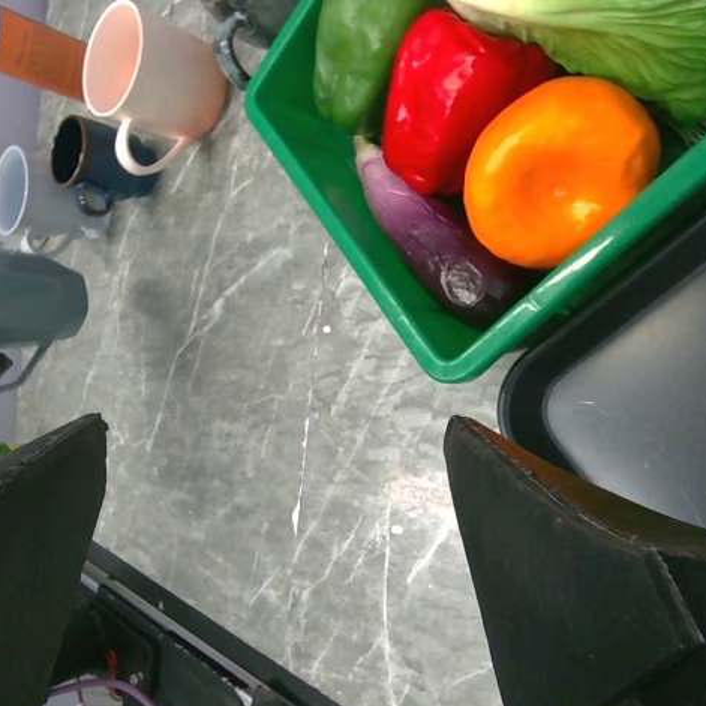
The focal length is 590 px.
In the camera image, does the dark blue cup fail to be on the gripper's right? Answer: Yes.
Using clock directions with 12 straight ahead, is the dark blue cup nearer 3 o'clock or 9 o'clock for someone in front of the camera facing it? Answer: 3 o'clock.
